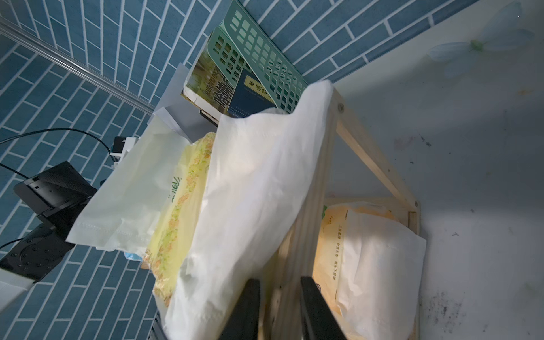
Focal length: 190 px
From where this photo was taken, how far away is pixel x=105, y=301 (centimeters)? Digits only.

66.5

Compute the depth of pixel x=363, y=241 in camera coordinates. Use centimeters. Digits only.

20.5

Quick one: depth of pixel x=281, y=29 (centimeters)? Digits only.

43.9

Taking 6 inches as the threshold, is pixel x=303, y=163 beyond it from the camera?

no

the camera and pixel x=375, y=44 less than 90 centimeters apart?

yes

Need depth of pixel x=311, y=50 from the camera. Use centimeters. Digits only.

46.7

